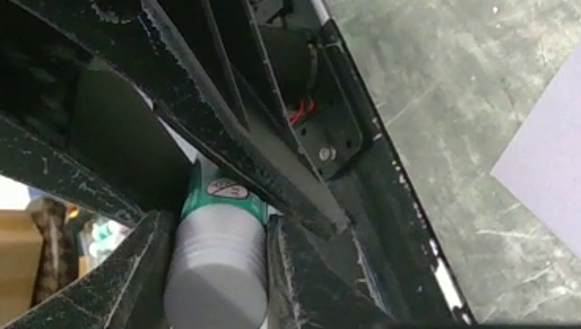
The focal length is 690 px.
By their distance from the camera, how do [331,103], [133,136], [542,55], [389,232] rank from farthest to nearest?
1. [331,103]
2. [389,232]
3. [542,55]
4. [133,136]

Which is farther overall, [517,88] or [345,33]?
[345,33]

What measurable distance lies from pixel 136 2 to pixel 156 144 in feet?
0.139

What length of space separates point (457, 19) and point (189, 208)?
35.6 centimetres

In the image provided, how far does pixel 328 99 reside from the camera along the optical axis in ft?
1.792

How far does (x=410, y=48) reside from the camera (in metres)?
0.492

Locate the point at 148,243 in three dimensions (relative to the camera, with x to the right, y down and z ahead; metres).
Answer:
(-0.025, 0.014, 0.121)

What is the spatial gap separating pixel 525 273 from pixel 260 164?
12.07 inches

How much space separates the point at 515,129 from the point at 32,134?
0.343m

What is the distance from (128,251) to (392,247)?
396 millimetres

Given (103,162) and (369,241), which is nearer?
(103,162)

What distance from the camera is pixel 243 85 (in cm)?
17.0

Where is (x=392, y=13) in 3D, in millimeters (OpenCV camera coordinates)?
(75, -112, 507)

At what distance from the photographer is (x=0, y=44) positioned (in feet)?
0.407

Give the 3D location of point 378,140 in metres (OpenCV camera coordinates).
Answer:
(0.065, -0.018, 0.512)

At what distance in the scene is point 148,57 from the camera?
0.424ft

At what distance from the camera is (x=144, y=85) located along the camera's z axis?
0.436ft

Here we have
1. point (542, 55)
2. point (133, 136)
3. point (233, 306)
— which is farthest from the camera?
point (542, 55)

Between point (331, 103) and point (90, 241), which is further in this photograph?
point (90, 241)

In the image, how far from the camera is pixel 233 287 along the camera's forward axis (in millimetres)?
126

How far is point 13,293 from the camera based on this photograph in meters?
1.560

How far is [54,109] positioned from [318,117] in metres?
0.425

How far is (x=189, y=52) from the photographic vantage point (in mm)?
138
